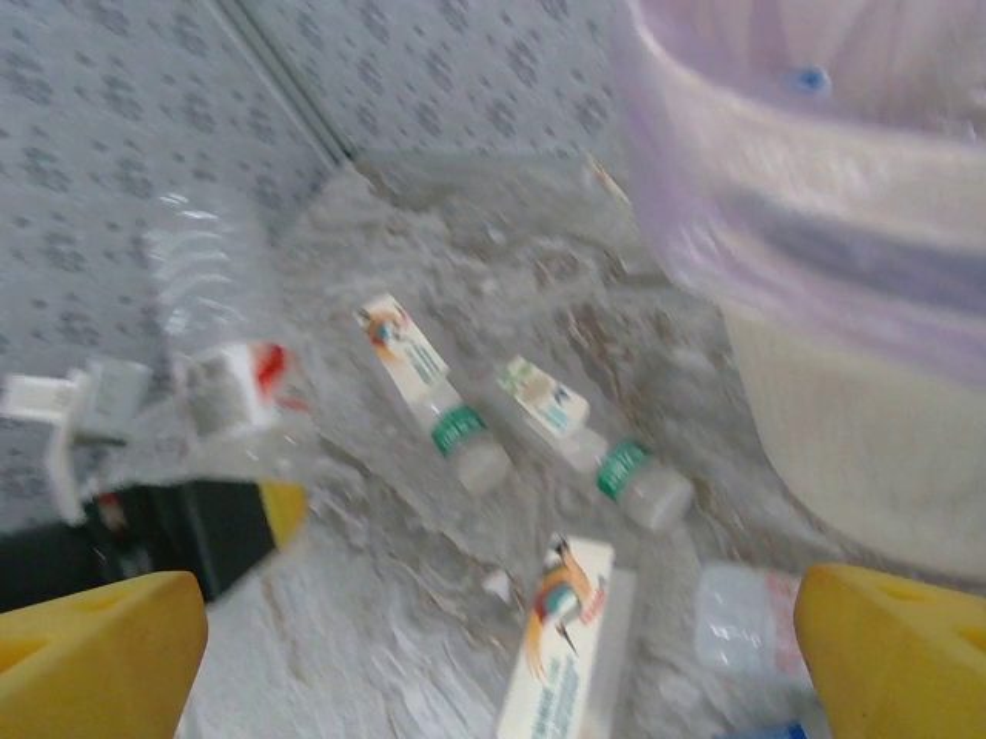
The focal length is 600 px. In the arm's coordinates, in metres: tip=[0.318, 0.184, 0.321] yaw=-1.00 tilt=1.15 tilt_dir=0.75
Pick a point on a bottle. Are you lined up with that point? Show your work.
Bottle: at (535, 404)
Spot straight below the gripper: below the picture
Error right in the picture ≈ -0.070 m
Error up in the picture ≈ 0.211 m
Picture right, in the arm's axes = (cos(yaw), sin(yaw)) = (cos(-1.00), sin(-1.00)) = (0.540, -0.841)
Picture up, in the arm's axes = (-sin(yaw), cos(yaw)) = (0.841, 0.540)
Move = error right × picture right + error up × picture up = -0.070 × (0.540, -0.841) + 0.211 × (0.841, 0.540) = (0.140, 0.173) m
New position = tip + move = (0.318, 0.184) + (0.140, 0.173) = (0.458, 0.357) m
Distance to move = √(0.140² + 0.173²) = 0.223 m
Lined up (within 0.02 m)? 0.223 ≥ 0.02, so no
